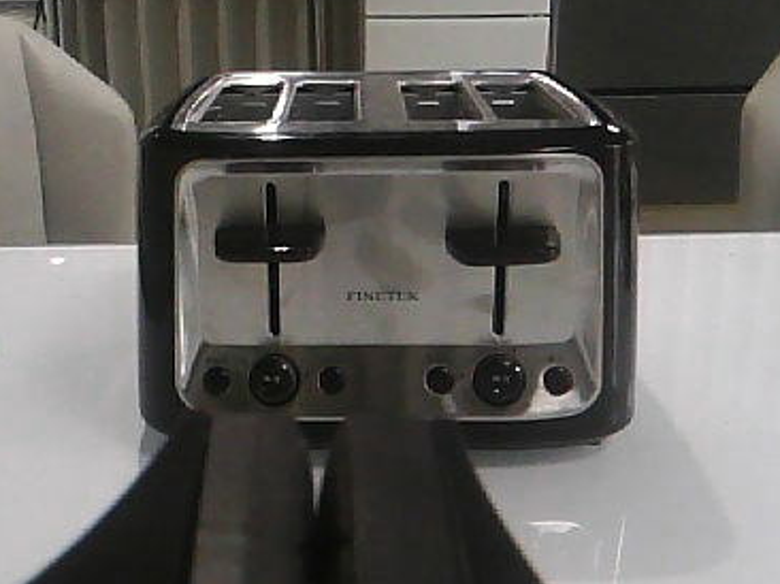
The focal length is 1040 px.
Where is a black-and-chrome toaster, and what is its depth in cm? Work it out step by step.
Location: (393, 244)
Edge pixels: (141, 258), (634, 258)
Apparent size = 634 − 141 = 493 px
True size ≈ 24.7 cm
Depth = focal length × true size / apparent size = 1040 × 24.7 / 493 = 52.1 cm
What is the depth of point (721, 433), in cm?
57.8
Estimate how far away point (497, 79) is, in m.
0.672
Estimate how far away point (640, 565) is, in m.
0.460
